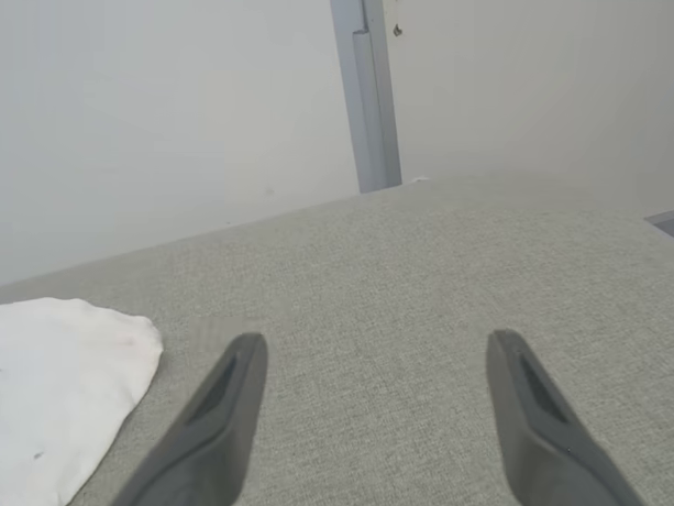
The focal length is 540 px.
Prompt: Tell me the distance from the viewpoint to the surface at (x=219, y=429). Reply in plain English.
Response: 3.1 inches or so.

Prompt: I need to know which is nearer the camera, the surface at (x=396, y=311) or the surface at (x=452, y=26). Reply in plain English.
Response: The surface at (x=396, y=311).

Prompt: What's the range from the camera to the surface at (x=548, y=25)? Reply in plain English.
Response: Around 23.9 inches.

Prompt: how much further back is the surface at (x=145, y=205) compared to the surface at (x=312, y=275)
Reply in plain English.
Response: 8.2 inches more distance.

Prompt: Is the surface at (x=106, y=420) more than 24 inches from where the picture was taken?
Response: no

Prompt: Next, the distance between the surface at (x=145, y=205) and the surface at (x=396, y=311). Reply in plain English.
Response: That's roughly 13.5 inches.

